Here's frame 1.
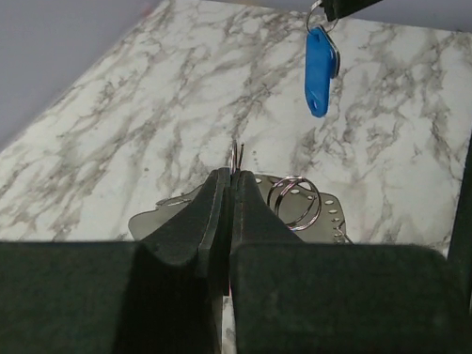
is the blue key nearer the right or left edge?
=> Right
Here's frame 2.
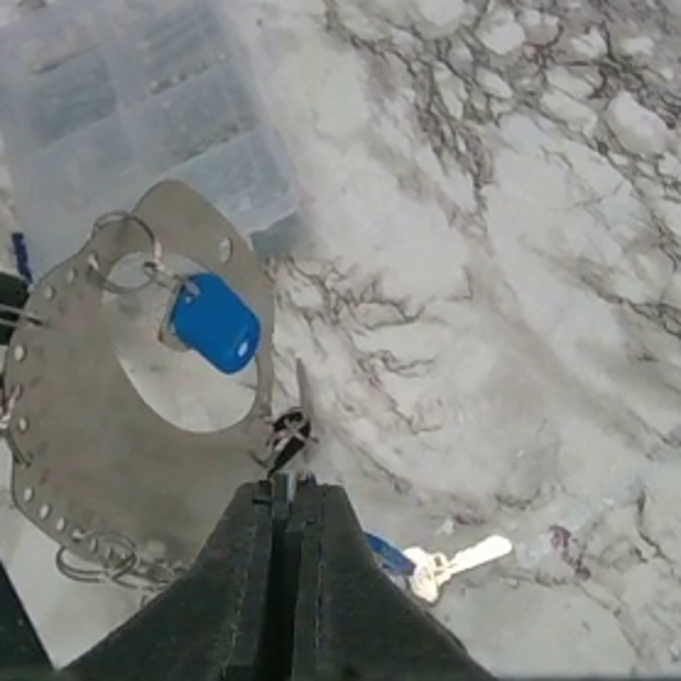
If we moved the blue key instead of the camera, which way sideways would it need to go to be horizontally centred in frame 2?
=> Right
